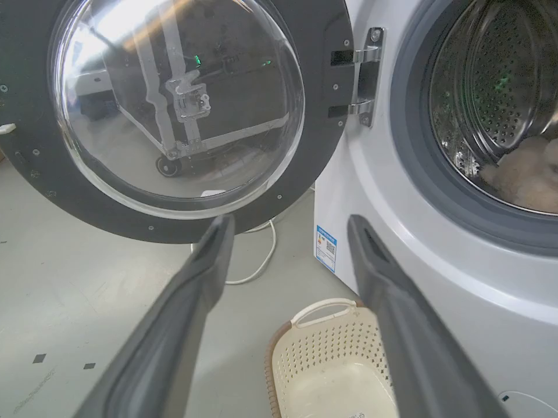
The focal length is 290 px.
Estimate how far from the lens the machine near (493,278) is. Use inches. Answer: 15 inches or so.
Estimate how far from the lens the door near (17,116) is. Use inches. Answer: 12 inches or so.
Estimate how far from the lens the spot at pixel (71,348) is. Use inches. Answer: 24 inches or so.
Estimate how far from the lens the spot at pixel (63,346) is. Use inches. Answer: 24 inches or so.
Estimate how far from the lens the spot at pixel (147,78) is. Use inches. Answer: 11 inches or so.
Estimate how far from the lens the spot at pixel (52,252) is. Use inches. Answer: 33 inches or so.
